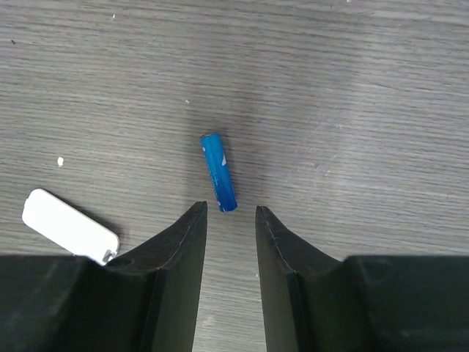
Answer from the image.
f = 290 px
camera to the blue battery distance pls
(Unit: mm)
Answer:
146mm
Length of the blue battery, in mm?
Answer:
43mm
To grasp the blue battery, what opening width is needed, in mm?
Answer:
10mm
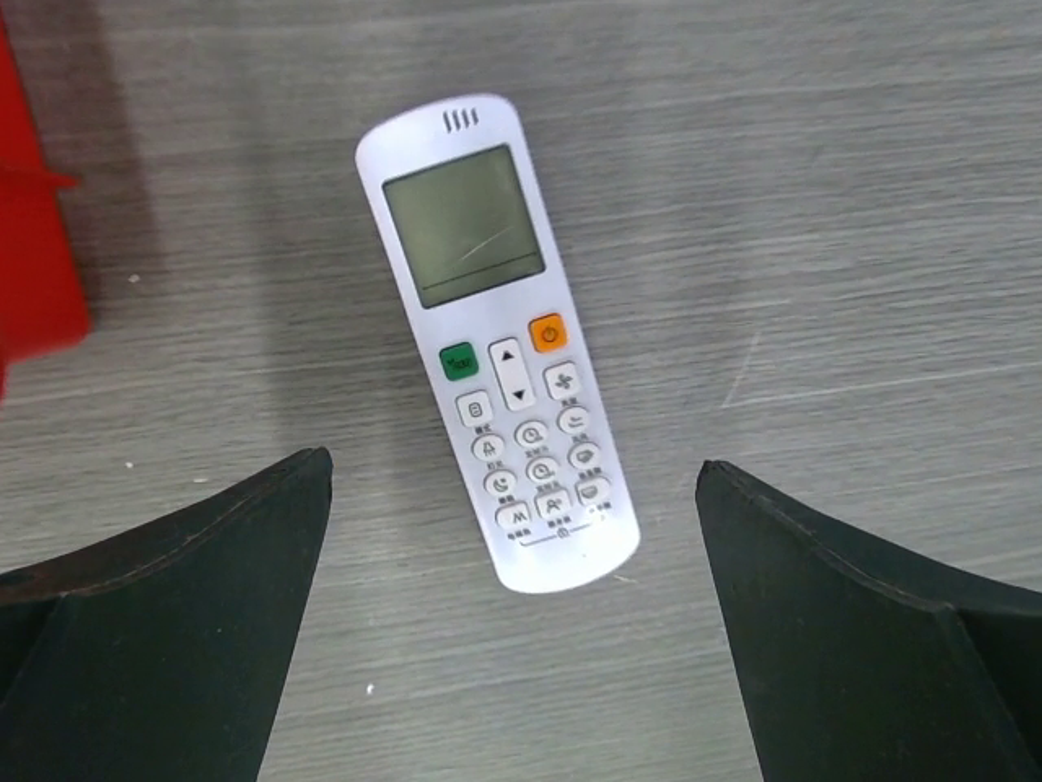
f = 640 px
camera to the remote distance pls
(Unit: mm)
Answer:
175mm
Length of the remote, in mm?
Answer:
146mm
To grasp the remote, what opening width is needed, in mm?
Answer:
45mm
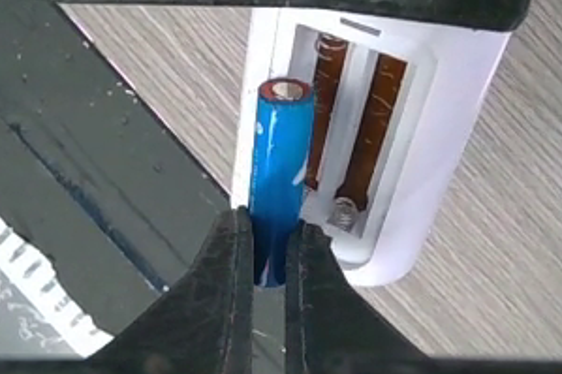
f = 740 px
camera to the blue battery near 286,100 distance pls
(Unit: mm)
Answer:
127mm
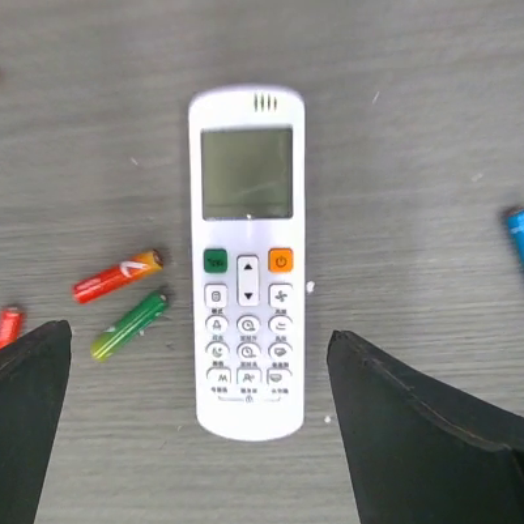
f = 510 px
camera to the remote distance pls
(Unit: mm)
Answer:
201mm
